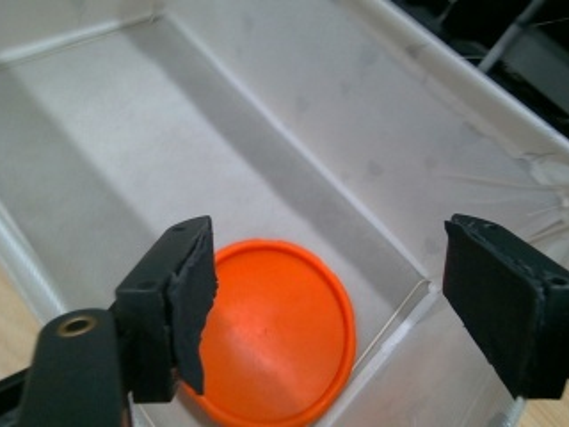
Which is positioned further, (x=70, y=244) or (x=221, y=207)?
(x=221, y=207)

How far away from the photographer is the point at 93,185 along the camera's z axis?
0.352m

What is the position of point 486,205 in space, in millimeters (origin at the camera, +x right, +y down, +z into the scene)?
(159, -6, 298)

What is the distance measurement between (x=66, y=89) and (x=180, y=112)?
0.367 ft

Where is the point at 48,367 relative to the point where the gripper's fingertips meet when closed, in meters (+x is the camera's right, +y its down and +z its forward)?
(-0.046, 0.015, -0.057)

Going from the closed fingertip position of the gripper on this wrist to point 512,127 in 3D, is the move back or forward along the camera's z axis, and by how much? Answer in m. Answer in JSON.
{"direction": "forward", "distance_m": 0.140}

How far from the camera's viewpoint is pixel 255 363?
0.996ft

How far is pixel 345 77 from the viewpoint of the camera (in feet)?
1.107

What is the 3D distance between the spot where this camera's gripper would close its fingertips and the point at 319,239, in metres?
0.265

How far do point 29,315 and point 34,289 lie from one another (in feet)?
0.669

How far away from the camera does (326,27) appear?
32.4cm

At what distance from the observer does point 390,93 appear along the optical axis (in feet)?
1.025

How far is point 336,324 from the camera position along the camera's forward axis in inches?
12.92

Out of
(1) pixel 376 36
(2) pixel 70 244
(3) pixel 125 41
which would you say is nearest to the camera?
(1) pixel 376 36

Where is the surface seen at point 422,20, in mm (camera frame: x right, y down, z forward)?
(653, -914, 1797)

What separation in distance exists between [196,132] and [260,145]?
0.067 metres

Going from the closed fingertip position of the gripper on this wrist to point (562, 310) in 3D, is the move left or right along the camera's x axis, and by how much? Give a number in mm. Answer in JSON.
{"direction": "right", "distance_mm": 36}

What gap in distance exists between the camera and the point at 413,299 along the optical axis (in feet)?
1.200

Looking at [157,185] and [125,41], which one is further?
[125,41]

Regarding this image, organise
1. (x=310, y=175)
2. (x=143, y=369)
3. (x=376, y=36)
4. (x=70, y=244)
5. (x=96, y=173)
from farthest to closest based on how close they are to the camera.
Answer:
(x=310, y=175), (x=96, y=173), (x=70, y=244), (x=376, y=36), (x=143, y=369)

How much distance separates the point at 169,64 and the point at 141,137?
108 millimetres

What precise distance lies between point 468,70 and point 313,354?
240mm

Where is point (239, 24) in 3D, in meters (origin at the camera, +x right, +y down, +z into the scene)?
(-0.046, -0.196, 0.400)

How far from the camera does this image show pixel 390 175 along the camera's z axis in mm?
357

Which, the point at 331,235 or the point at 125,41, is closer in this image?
the point at 331,235

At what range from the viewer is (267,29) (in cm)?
37.5

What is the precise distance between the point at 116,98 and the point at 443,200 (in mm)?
335
